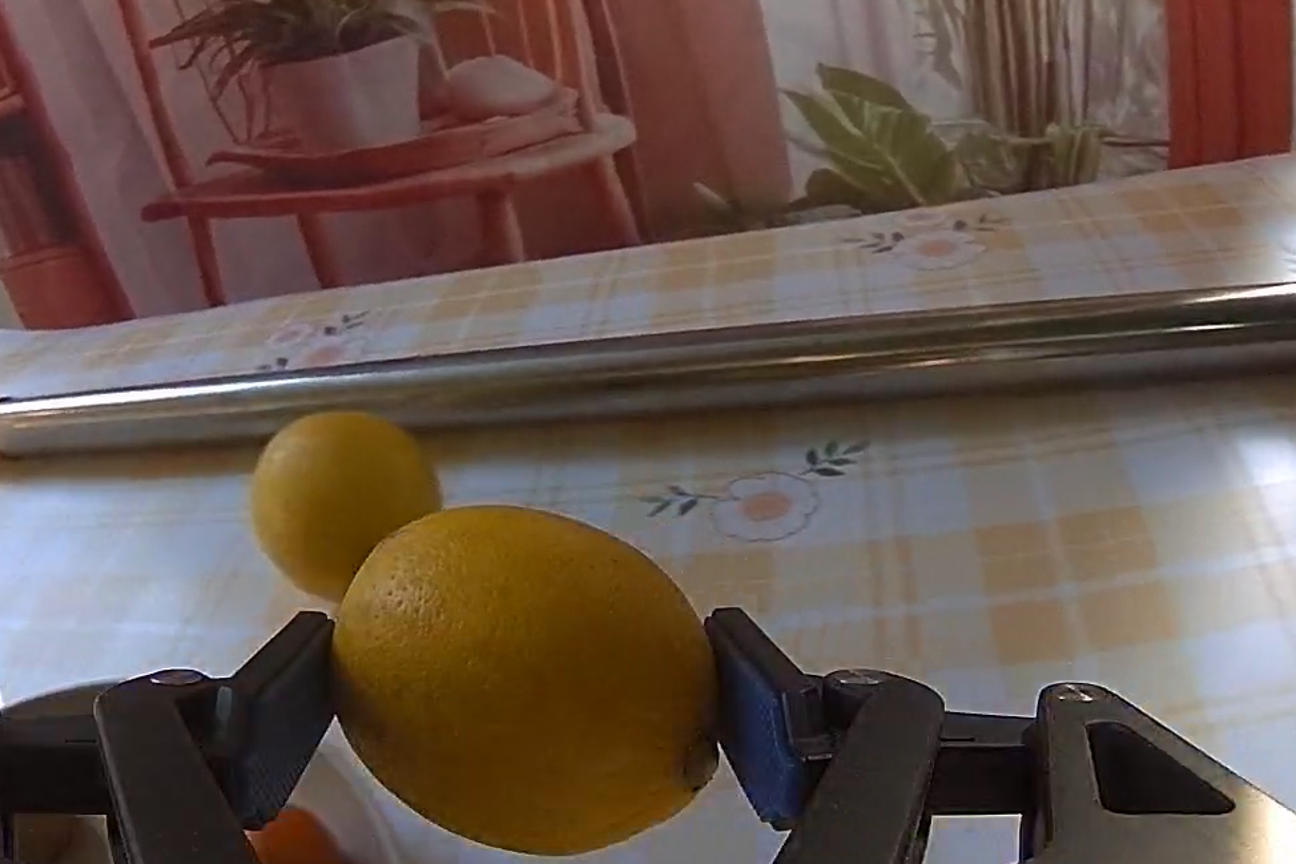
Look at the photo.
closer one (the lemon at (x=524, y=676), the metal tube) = lemon
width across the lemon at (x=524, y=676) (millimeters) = 50
